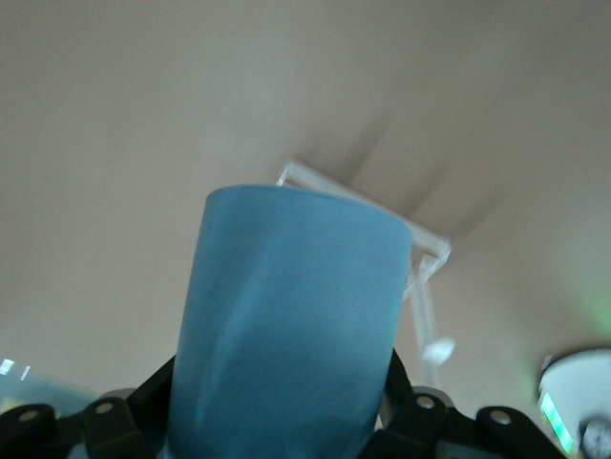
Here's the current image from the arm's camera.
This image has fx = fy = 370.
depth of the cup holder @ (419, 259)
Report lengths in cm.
47.9 cm
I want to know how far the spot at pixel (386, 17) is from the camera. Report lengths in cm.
31.3 cm
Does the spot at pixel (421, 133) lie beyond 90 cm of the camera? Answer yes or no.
No
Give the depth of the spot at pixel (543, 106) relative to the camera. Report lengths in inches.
13.6 in
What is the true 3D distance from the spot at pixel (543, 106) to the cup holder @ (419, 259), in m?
0.218 m
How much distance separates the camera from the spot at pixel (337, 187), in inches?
16.6 in
